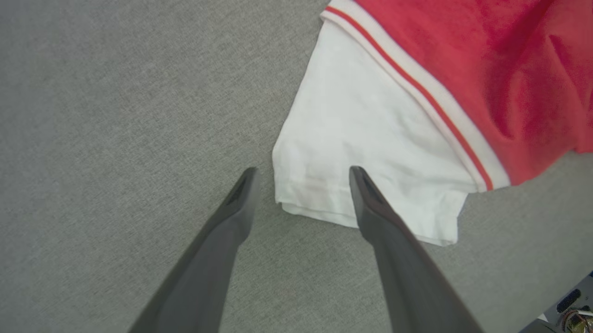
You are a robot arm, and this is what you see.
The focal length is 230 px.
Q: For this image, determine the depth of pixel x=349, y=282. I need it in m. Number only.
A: 0.155
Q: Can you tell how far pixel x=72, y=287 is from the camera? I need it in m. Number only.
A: 0.150
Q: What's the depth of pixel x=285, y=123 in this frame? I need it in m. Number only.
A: 0.145
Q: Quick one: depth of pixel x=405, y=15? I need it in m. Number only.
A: 0.145
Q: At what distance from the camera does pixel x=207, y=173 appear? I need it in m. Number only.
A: 0.148
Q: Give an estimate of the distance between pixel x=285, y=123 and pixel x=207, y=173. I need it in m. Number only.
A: 0.061
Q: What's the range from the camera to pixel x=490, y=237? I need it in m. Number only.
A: 0.159
